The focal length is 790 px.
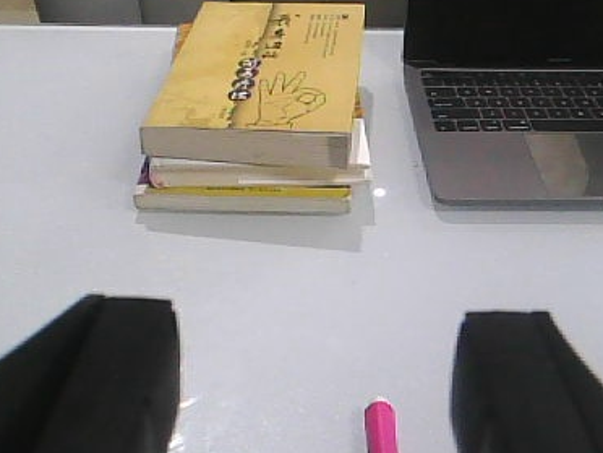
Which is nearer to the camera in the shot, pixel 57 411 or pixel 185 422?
pixel 57 411

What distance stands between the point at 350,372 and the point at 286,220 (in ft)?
0.469

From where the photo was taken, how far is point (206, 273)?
0.524m

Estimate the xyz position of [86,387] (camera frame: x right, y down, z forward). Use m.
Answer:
(-0.024, 0.018, 0.094)

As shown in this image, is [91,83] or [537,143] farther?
[91,83]

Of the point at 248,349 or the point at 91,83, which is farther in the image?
the point at 91,83

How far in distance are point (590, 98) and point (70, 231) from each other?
17.62 inches

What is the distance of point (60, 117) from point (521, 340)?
2.044 ft

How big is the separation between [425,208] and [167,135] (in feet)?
0.628

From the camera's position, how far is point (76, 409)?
90 mm

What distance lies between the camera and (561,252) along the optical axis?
54.2 centimetres

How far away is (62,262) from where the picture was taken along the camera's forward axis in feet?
1.742

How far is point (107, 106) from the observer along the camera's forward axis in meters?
0.683

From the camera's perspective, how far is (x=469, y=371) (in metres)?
0.099

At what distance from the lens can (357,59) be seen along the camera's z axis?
0.611 meters

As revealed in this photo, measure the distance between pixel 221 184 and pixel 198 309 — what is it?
0.104 meters

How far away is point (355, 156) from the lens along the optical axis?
564 millimetres

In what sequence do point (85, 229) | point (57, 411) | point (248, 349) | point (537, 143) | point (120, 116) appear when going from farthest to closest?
point (120, 116)
point (537, 143)
point (85, 229)
point (248, 349)
point (57, 411)

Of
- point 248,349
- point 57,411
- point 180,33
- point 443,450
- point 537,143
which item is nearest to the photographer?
point 57,411

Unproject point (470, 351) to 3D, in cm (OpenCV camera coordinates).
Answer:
(2.1, 1.6, 10.0)

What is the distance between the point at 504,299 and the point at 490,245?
2.03 inches

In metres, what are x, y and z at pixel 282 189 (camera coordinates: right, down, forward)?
(-0.013, -0.027, 0.568)

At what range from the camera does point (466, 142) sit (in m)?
0.631
